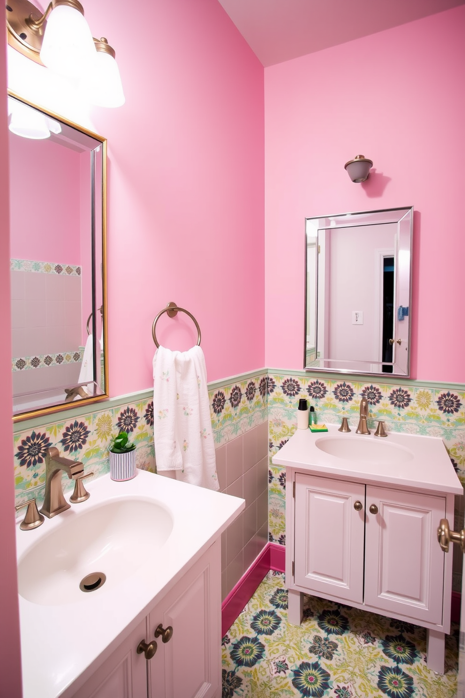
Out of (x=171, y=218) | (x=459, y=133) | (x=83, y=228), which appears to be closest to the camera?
(x=83, y=228)

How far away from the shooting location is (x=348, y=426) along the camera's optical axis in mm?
1861

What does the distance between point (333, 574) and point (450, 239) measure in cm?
154

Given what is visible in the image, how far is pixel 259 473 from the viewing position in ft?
6.65

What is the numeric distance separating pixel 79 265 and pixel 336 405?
1419 mm

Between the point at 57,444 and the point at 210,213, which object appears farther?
the point at 210,213

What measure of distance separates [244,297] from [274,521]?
4.22ft

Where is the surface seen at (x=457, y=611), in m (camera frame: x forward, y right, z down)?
(1.67, 1.01, 1.18)

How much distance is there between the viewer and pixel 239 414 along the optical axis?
1.81 m

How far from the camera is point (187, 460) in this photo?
130cm

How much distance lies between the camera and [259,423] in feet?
6.61

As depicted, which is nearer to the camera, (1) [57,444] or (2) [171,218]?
(1) [57,444]

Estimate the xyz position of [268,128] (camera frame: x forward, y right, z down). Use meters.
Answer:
(2.03, 0.20, -1.21)

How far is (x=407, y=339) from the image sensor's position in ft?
5.69

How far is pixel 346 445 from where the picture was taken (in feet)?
5.94

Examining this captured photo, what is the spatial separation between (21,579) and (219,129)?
1739mm

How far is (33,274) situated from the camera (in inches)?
36.6

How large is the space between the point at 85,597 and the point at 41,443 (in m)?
0.37

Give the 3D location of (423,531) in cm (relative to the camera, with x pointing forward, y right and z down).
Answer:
(141, 73, 69)

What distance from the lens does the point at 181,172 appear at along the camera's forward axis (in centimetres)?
142

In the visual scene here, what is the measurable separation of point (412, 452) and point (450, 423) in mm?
258

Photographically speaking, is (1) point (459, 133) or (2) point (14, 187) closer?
(2) point (14, 187)

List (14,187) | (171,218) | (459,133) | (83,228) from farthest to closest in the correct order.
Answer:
1. (459,133)
2. (171,218)
3. (83,228)
4. (14,187)
